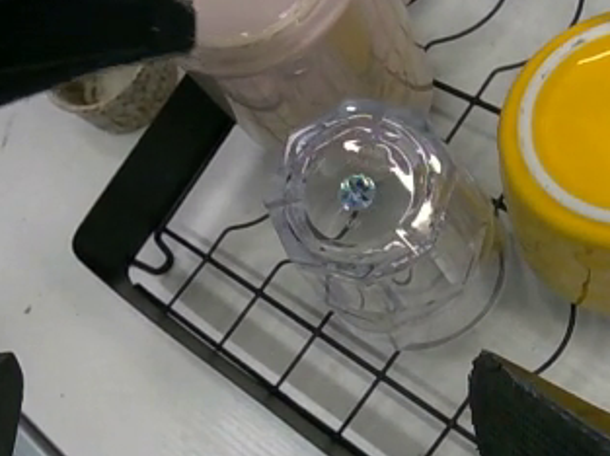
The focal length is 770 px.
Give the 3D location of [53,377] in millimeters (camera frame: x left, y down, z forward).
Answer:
(140, 83, 414)

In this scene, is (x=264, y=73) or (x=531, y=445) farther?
(x=264, y=73)

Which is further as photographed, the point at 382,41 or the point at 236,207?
the point at 236,207

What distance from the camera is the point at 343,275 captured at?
0.258 m

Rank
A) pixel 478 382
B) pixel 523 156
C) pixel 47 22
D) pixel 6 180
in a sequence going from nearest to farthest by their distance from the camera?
1. pixel 478 382
2. pixel 47 22
3. pixel 523 156
4. pixel 6 180

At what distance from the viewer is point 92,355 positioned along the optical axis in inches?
16.16

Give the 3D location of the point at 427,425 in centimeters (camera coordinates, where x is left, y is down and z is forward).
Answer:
(-5.3, 8.6, 33.5)

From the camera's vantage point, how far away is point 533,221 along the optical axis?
0.254 meters

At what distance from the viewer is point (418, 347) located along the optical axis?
0.335m

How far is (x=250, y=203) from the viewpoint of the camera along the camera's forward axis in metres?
0.400

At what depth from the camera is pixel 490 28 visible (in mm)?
385

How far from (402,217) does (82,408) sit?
23.5 centimetres

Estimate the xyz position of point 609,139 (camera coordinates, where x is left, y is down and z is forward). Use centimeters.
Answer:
(-9.2, -2.7, 24.2)

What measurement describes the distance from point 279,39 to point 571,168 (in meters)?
0.101

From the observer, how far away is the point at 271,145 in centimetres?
32.5

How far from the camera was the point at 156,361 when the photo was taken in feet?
1.301

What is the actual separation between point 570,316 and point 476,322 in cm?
3.9

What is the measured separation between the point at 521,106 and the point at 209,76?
0.105m

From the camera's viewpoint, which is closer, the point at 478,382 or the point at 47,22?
the point at 478,382

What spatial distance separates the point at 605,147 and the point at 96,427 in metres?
0.286

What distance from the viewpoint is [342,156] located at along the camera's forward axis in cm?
26.8

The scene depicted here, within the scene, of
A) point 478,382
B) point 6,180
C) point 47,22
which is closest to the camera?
point 478,382
